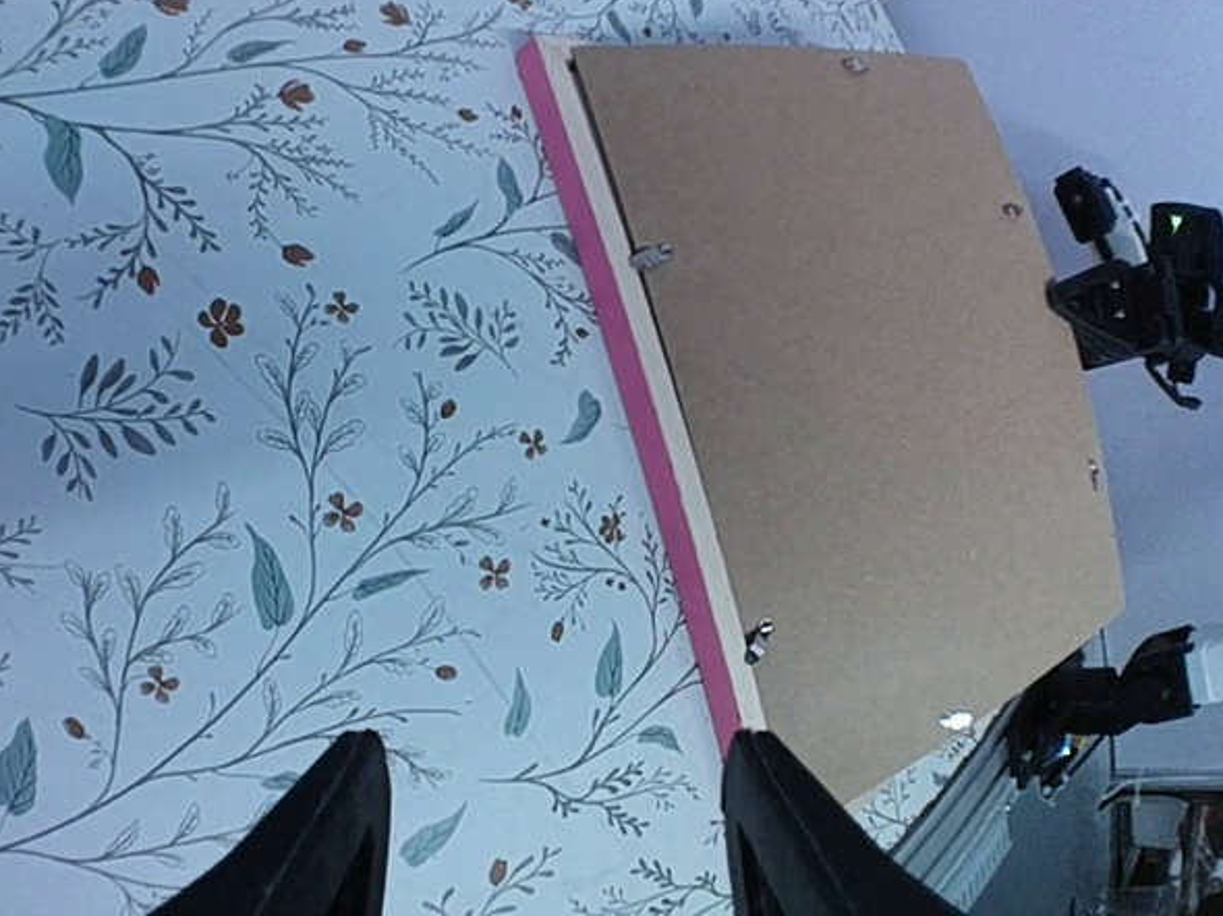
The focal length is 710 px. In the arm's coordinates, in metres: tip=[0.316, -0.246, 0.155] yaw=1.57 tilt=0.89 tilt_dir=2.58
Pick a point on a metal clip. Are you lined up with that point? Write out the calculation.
Metal clip: pixel (757, 641)
Where the gripper would land if it went straight down: (311, 666)
Gap right in the image ≈ 0.189 m
Gap up in the image ≈ 0.004 m
Image right, in the arm's axes = (cos(yaw), sin(yaw)) = (cos(1.57), sin(1.57)) = (0.001, 1.000)
Image up, in the arm's axes = (-sin(yaw), cos(yaw)) = (-1.000, 0.001)
Move = gap right × image right + gap up × image up = 0.189 × (0.001, 1.000) + 0.004 × (-1.000, 0.001) = (-0.004, 0.189) m
Goal = tip + move = (0.316, -0.246) + (-0.004, 0.189) = (0.312, -0.057) m
Length of the move = √((-0.004)² + 0.189²) = 0.189 m
Lined up (within 0.02 m)? 0.189 ≥ 0.02, so no
